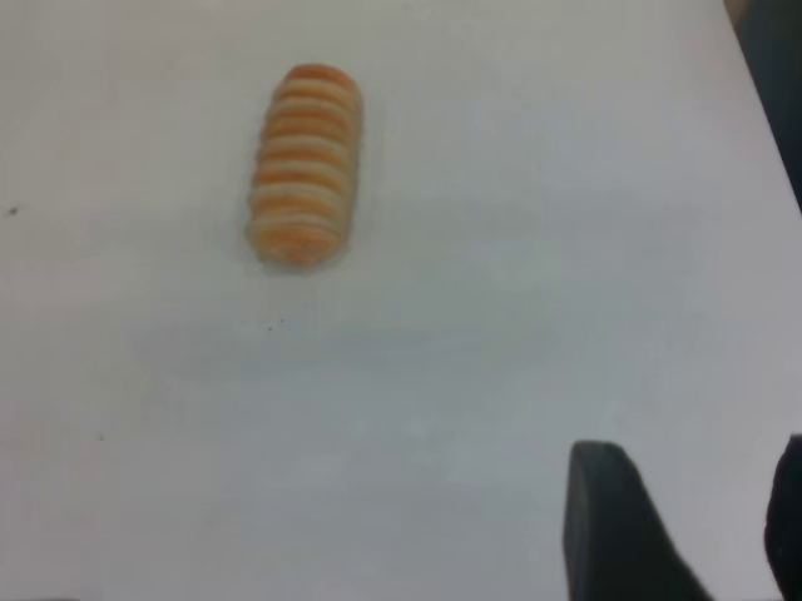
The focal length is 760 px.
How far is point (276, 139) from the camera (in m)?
0.480
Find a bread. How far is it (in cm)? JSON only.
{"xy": [307, 159], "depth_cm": 46.9}
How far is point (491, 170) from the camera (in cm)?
51.4
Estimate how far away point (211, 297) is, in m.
0.470
